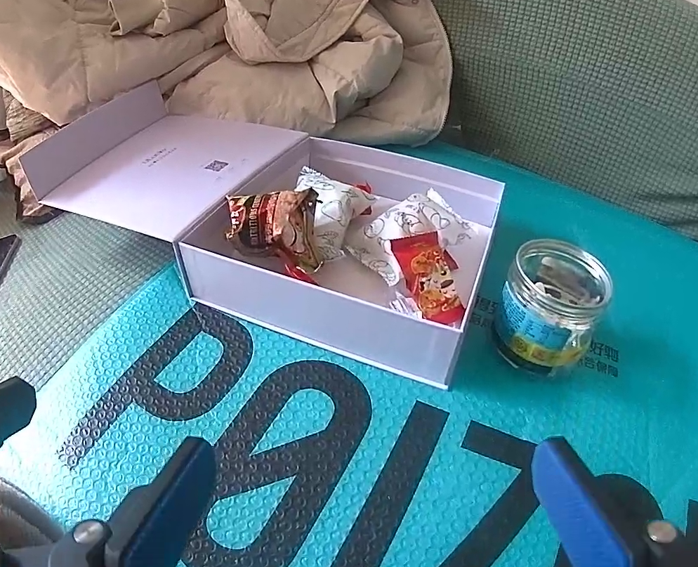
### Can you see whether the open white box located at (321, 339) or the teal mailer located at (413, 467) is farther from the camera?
the open white box

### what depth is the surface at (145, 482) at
22.7 cm

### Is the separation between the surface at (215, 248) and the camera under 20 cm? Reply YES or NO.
NO

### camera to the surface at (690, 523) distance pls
19.4 cm

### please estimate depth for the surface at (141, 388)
28.0 cm

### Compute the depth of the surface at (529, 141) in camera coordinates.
55.4 cm

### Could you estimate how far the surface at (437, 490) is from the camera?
23.2 cm

